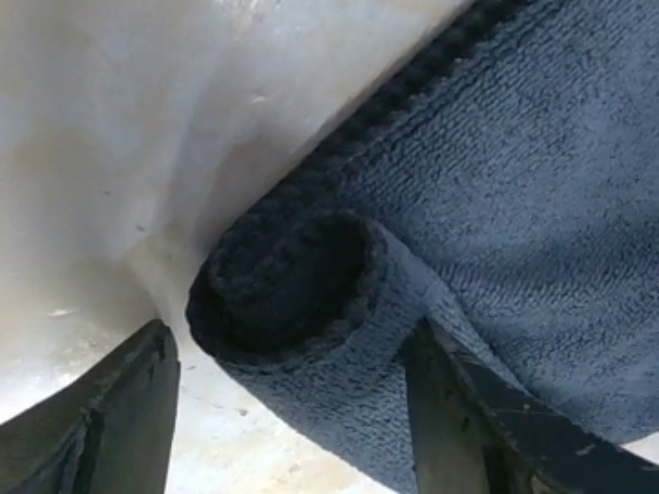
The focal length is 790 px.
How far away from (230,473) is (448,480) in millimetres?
88

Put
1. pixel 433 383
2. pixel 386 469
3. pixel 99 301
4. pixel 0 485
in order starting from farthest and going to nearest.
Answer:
pixel 386 469, pixel 99 301, pixel 433 383, pixel 0 485

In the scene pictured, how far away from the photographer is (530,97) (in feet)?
0.47

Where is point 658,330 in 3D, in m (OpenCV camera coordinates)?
(0.076, 0.019, 0.187)

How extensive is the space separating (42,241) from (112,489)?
5.1 cm

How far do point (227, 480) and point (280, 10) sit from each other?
11.2cm

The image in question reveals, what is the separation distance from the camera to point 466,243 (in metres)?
0.15

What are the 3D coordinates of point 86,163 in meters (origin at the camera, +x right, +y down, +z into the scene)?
(-0.039, -0.013, 0.123)

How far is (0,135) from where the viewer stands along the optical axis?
0.375 feet

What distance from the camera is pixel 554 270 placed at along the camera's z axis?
0.17 m

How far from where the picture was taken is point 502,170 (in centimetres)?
14.8

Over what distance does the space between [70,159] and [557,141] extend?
88 millimetres

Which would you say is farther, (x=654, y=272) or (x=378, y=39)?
(x=654, y=272)

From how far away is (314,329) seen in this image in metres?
0.14

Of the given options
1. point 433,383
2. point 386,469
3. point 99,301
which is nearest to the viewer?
point 433,383

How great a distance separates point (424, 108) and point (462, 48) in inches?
0.47

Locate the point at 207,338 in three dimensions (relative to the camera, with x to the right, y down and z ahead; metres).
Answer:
(-0.022, 0.016, 0.139)

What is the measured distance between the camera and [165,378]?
132 mm

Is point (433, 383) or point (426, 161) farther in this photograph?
point (426, 161)

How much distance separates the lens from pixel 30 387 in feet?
0.47

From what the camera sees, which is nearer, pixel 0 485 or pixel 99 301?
pixel 0 485

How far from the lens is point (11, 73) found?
0.11 m
